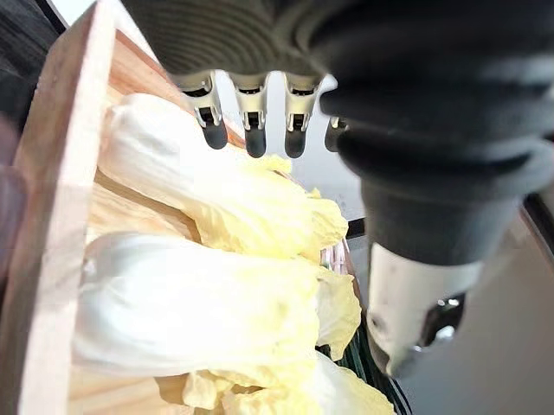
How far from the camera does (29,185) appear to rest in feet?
0.380

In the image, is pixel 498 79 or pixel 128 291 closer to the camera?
pixel 498 79

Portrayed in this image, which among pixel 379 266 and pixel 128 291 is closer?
pixel 379 266

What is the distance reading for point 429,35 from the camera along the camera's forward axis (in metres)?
0.051

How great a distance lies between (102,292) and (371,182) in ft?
0.423

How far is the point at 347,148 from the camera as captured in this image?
0.076 m

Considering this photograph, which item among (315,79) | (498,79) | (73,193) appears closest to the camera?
(498,79)

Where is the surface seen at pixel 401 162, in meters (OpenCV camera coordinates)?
(0.030, -0.014, 0.067)

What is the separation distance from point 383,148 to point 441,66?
0.021 metres

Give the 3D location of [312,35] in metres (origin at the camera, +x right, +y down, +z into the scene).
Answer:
(0.007, -0.044, 0.064)

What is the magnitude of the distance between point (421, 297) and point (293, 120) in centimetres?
14.5

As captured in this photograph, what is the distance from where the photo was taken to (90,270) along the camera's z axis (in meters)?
0.114

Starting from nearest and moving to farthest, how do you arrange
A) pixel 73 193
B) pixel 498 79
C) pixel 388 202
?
pixel 498 79, pixel 388 202, pixel 73 193

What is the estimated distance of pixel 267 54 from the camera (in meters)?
0.078

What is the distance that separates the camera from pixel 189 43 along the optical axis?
78 mm

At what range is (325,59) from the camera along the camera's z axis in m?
0.067

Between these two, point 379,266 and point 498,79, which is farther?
point 379,266

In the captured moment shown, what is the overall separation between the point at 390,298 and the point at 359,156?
0.049 metres

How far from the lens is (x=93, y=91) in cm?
13.6

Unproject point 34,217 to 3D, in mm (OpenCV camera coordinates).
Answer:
(-104, 1, 108)

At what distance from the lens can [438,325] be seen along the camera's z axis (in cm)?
8.5

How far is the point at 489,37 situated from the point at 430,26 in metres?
0.011
